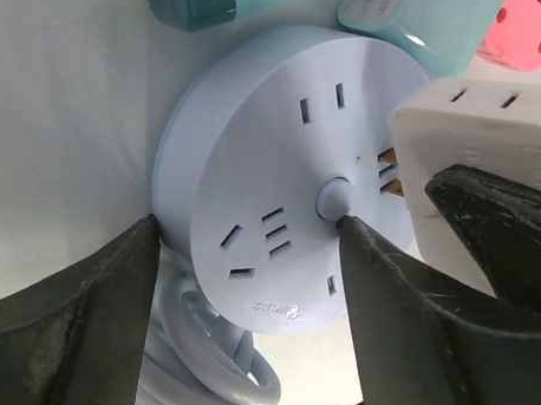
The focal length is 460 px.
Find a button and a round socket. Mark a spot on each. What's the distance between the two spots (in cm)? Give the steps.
Button: at (333, 197), depth ≈ 14.2 cm
Round socket: at (273, 178), depth ≈ 12.8 cm
Difference across the image ≈ 2.0 cm
Depth difference = 14.2 - 12.8 = 1.4 cm
Distance = sqrt(difference across the image^2 + depth difference^2) = sqrt(2.0^2 + 1.4^2) = 2.4 cm
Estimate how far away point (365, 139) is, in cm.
14.1
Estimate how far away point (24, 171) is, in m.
0.124
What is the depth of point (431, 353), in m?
0.069
